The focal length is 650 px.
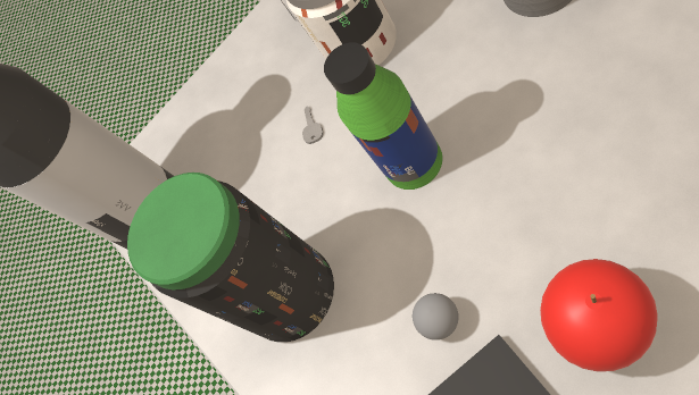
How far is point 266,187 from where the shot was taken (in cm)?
55.9

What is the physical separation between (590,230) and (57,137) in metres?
0.37

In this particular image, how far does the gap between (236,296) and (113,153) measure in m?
0.17

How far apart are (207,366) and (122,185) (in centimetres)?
82.9

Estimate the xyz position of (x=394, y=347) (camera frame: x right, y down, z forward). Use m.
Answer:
(0.032, 0.106, 0.457)

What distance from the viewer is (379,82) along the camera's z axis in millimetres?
406

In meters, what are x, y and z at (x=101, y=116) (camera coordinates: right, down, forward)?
(-0.635, -0.209, 1.673)

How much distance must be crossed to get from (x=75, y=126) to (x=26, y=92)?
0.04 m

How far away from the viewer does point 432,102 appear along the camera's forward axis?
528 millimetres

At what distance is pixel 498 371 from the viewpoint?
41.5 centimetres

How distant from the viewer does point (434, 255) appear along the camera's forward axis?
0.47 meters

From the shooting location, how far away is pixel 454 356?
43.8 cm

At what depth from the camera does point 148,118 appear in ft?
5.26

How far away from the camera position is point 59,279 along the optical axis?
1.50 m

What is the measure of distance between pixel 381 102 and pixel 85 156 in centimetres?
21.8

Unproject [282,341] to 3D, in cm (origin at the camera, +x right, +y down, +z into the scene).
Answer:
(-4.9, 10.6, 48.2)

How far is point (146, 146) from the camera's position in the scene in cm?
63.7
